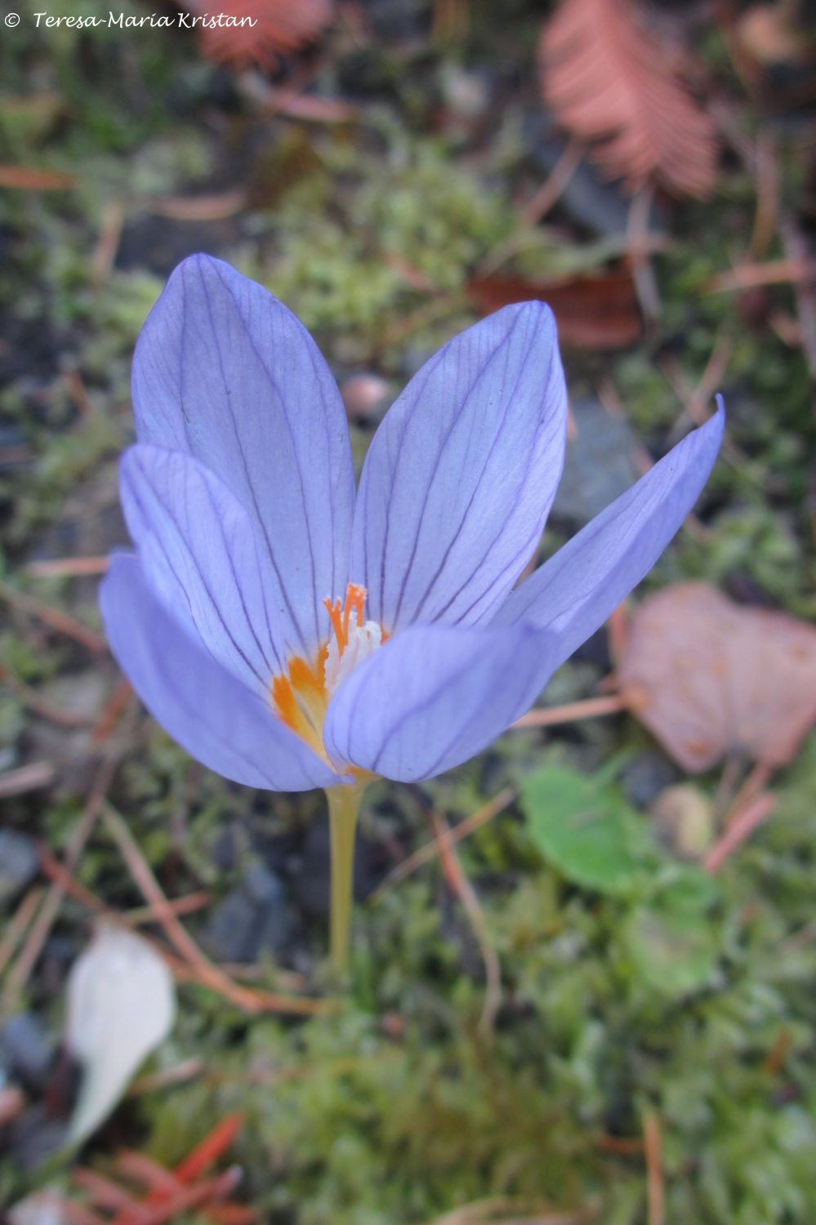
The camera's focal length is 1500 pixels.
Weighing the surface at [597, 415] against the yellow flower stem for camera distance, the nearer is the yellow flower stem.
The distance from the camera to the pale purple petal located at [255, 424] is 15.3 centimetres.
Relative to the camera, the surface at [2, 620] sits at a depth of 21.0 centimetres.
The camera's distance to the surface at [791, 465] comes out to 23.6 centimetres.
